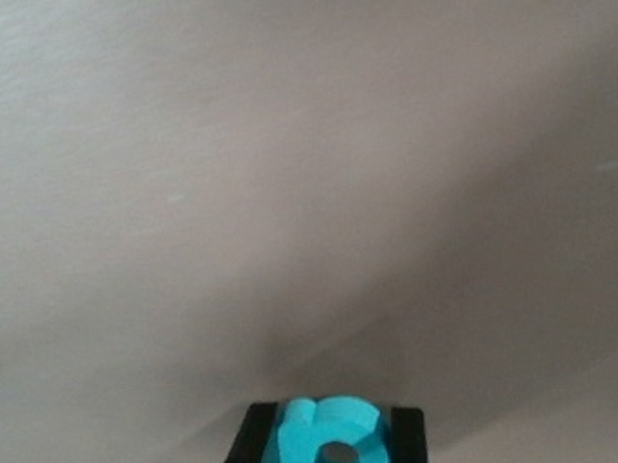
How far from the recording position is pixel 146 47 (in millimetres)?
139

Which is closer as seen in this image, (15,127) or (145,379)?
(15,127)

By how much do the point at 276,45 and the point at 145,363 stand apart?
0.257ft

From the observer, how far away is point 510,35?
135 mm

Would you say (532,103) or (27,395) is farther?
(27,395)

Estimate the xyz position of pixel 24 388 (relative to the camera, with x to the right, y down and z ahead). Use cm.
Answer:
(-6.5, 3.6, 16.9)

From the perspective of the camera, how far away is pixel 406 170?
14.7 centimetres

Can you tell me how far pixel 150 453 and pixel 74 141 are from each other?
77 millimetres

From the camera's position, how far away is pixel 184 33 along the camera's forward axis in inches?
5.44

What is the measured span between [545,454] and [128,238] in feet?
0.372

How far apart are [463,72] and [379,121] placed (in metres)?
0.020

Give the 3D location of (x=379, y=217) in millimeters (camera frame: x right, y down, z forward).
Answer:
(15, -3, 151)

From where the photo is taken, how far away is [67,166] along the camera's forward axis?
0.149 metres

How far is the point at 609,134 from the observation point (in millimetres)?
142

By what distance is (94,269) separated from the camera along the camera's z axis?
157 millimetres

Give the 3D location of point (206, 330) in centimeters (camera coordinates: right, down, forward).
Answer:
(-2.3, 2.2, 16.2)

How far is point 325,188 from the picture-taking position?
0.488ft

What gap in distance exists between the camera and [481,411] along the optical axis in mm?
168

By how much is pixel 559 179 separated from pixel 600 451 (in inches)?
2.93

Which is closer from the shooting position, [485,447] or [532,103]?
[532,103]

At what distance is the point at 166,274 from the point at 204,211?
0.056 feet
